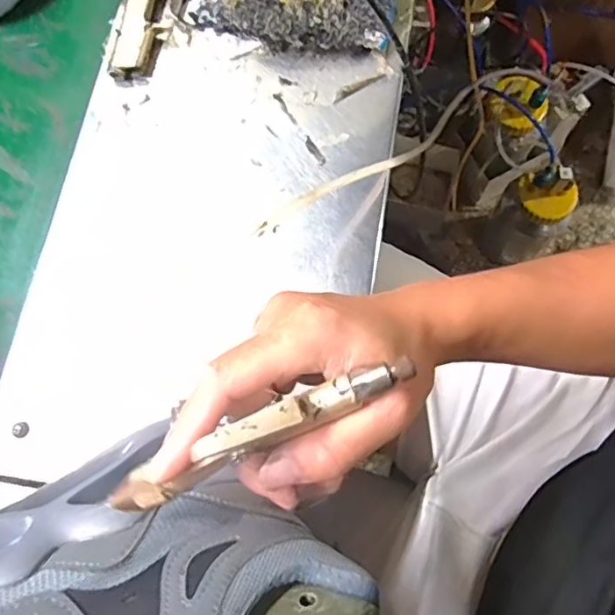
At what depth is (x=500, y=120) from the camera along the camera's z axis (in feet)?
3.072

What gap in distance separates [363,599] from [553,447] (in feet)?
0.821

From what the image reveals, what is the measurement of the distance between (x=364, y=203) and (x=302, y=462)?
0.759 ft

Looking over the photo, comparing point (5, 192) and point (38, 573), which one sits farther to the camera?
point (5, 192)

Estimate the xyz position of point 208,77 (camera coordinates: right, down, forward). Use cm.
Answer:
(-7.7, -18.1, 44.0)

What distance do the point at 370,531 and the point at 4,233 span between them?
0.407 meters

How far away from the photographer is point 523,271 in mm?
294

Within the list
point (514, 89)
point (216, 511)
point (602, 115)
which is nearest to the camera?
point (216, 511)

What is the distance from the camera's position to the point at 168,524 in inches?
10.32

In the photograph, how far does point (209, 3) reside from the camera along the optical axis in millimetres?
441

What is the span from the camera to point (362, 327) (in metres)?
0.232

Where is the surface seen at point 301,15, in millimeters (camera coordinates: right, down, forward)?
(-4, -223, 421)

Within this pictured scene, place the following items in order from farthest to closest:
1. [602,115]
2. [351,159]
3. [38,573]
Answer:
[602,115] > [351,159] > [38,573]

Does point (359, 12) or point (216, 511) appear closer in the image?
point (216, 511)

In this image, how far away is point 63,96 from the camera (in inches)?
18.25

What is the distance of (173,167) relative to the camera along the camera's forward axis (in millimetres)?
435

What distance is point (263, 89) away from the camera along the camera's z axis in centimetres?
43.4

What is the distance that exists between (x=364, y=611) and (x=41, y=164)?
0.388 m

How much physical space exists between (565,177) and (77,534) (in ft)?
2.741

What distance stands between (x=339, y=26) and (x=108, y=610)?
1.304 ft

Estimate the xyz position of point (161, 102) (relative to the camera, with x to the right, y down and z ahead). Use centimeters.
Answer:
(-11.1, -15.9, 43.7)

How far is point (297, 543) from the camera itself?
10.36 inches
